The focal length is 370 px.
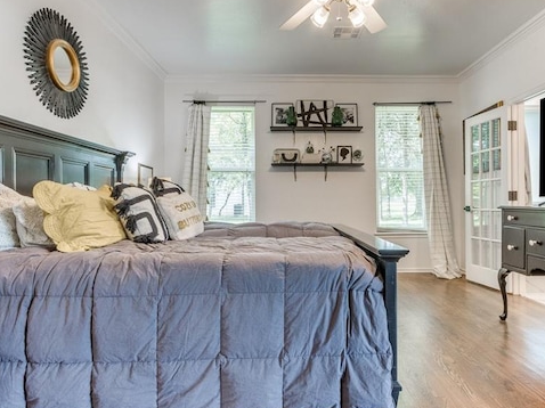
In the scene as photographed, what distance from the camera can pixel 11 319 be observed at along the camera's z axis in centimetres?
141

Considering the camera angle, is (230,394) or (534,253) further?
(534,253)

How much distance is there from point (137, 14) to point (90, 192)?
183cm

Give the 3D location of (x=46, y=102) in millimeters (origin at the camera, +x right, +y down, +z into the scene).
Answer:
(-1446, -655, 2364)

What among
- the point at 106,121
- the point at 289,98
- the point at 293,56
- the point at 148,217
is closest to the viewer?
the point at 148,217

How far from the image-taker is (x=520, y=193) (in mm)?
3473

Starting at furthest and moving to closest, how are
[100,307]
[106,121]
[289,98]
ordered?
1. [289,98]
2. [106,121]
3. [100,307]

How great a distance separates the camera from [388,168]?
15.6ft

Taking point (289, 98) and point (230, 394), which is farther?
point (289, 98)

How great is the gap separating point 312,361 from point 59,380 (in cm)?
97

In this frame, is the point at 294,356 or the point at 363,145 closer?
the point at 294,356

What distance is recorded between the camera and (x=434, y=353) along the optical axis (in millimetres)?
2200

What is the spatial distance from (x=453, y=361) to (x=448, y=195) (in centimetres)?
297

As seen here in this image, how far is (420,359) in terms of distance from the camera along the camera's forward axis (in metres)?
2.13

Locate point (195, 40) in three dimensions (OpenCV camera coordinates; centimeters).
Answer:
(-76, -161, 360)

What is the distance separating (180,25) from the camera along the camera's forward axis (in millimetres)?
3289

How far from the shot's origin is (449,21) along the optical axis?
3182mm

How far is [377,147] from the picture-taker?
4.74 metres

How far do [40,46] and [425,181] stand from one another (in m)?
4.19

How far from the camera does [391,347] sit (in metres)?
1.51

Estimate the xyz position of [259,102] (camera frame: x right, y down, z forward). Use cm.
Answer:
(-16, -131, 467)

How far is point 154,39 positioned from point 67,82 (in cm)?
130

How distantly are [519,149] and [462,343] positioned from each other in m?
2.15
